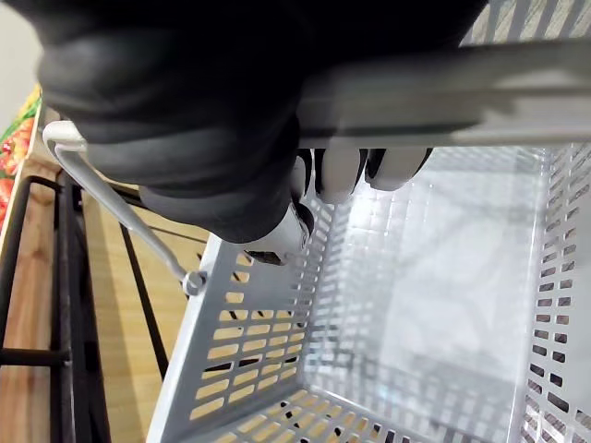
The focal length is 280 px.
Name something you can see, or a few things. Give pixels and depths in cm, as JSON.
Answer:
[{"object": "basket handle", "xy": [517, 83], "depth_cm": 5.4}]

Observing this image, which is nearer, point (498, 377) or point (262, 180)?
point (262, 180)

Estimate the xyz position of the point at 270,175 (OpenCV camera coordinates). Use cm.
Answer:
(-0.4, -1.4, 6.9)

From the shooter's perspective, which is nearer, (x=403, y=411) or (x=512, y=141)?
(x=512, y=141)

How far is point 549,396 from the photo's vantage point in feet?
0.653

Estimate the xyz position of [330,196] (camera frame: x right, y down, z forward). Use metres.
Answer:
(0.017, -0.014, 0.111)

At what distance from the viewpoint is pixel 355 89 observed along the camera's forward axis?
0.064m

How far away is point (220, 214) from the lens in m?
0.073

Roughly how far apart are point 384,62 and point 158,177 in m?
0.056

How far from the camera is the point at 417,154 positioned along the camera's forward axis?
0.087 meters

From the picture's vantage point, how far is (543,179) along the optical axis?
0.265 m

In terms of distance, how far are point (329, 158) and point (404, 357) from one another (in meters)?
0.275

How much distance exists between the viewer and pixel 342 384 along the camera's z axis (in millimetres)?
302

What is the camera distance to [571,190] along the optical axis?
0.727 ft

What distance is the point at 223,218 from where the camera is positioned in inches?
2.91

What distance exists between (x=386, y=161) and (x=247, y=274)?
168mm

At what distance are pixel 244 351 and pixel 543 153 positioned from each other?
0.328m

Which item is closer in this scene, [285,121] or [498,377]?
[285,121]
